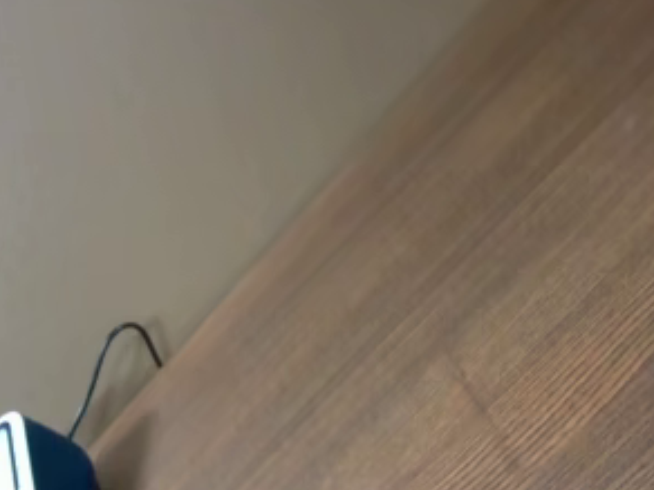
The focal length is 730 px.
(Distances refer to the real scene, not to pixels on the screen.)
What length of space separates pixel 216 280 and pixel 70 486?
0.201 metres

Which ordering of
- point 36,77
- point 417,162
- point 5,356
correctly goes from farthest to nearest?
point 5,356
point 36,77
point 417,162

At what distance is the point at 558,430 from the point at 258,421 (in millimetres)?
225

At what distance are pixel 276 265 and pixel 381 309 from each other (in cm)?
17.5

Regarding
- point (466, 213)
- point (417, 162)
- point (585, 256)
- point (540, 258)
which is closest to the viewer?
point (585, 256)

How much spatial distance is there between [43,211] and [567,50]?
0.411 m

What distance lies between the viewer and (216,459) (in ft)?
1.520

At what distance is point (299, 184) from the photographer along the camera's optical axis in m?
0.625

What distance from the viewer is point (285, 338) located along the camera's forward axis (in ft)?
1.630

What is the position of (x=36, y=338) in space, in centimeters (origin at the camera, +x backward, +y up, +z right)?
(-62.0, -8.0, -24.3)

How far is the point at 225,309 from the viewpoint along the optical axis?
60.9cm

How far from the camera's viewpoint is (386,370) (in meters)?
0.386

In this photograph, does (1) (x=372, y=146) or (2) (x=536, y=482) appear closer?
(2) (x=536, y=482)

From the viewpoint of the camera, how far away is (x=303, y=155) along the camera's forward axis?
61.9 centimetres

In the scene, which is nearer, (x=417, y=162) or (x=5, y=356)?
(x=417, y=162)

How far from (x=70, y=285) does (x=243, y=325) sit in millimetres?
158

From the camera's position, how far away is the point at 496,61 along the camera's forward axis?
1.704 ft

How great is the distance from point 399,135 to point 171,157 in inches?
7.28

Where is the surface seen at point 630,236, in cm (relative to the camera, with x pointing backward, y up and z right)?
(-31.2, 0.4, 13.3)

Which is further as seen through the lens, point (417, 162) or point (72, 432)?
point (72, 432)

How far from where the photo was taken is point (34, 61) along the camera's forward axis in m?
0.556

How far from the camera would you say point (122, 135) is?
1.918 feet

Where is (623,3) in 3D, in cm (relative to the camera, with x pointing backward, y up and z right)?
(-43.8, 14.7, 18.1)
